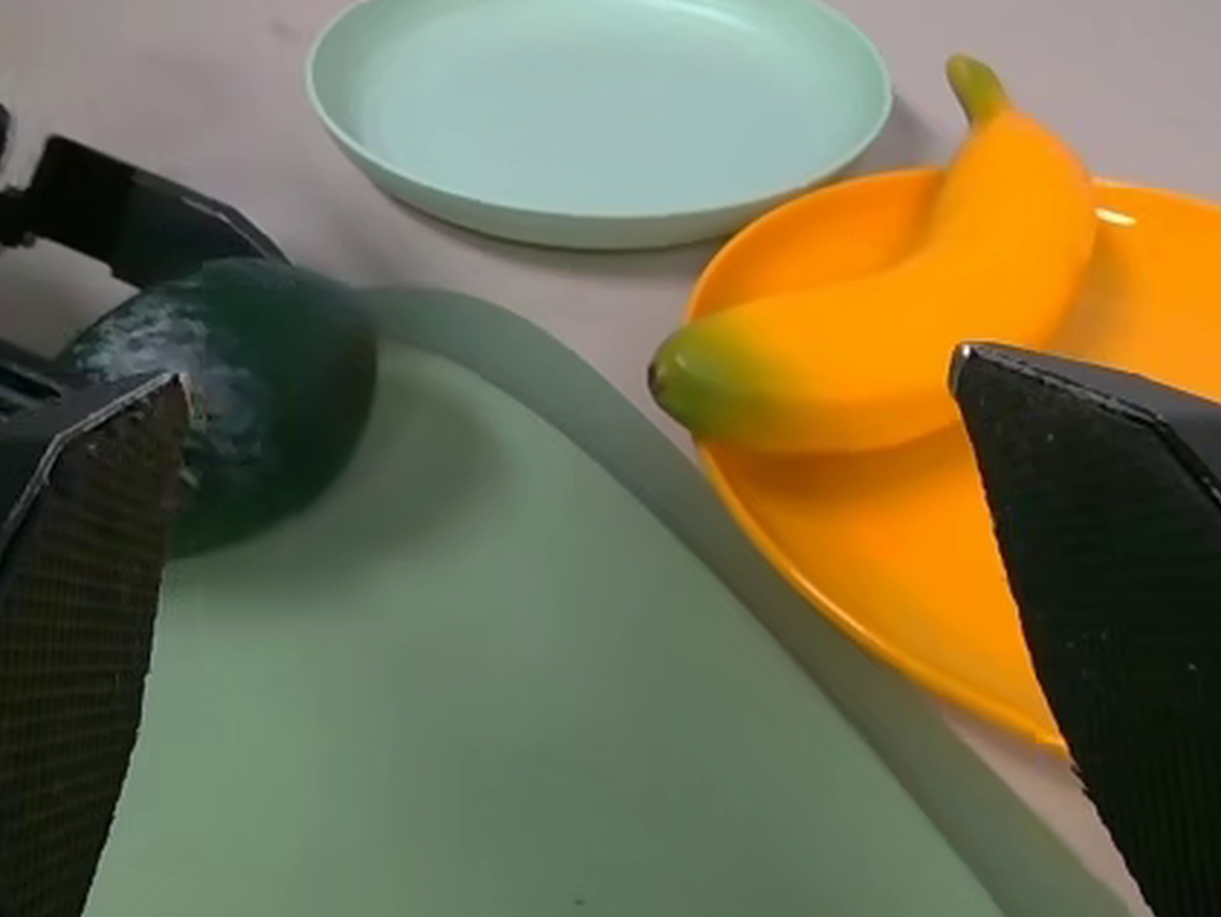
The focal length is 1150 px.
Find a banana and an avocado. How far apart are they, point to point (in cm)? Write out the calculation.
Banana: at (837, 368), depth ≈ 23.7 cm
Avocado: at (270, 342), depth ≈ 22.5 cm
Offset across the image ≈ 11.6 cm
Depth offset = 23.7 − 22.5 = 1.2 cm
Straight-line distance = √(offset across the image² + depth offset²) = √(11.6² + 1.2²) = 11.7 cm
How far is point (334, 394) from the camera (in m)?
0.229
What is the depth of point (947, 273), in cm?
25.7
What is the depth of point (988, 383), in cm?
9.7
